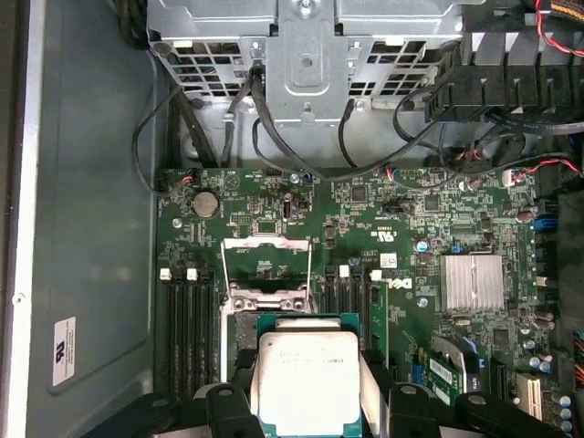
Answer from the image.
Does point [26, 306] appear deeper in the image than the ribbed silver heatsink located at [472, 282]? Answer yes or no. No
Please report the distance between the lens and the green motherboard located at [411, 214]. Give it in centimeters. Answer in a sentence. From where the picture was taken, the green motherboard located at [411, 214] is about 28.8 cm away.
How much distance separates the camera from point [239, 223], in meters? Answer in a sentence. Measured from the camera, point [239, 223] is 0.291 m away.
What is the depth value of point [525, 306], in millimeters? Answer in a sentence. The distance between the lens and point [525, 306] is 282 mm.
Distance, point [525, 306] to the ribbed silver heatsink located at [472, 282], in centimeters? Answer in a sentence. The actual distance between point [525, 306] and the ribbed silver heatsink located at [472, 282] is close to 5.0 cm.
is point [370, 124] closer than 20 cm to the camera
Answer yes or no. No
